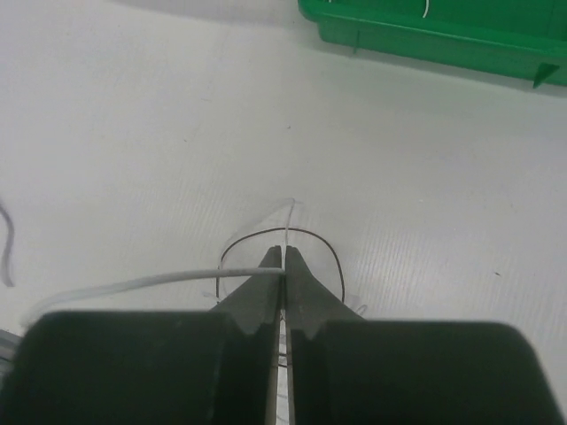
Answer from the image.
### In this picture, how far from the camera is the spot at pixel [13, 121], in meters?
about 0.354 m

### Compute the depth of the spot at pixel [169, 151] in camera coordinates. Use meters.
about 0.332 m

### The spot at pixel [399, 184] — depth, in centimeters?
about 30.2 cm

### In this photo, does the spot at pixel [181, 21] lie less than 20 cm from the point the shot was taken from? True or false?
false

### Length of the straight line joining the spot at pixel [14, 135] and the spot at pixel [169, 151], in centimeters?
about 16.8 cm

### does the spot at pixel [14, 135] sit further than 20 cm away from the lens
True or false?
true

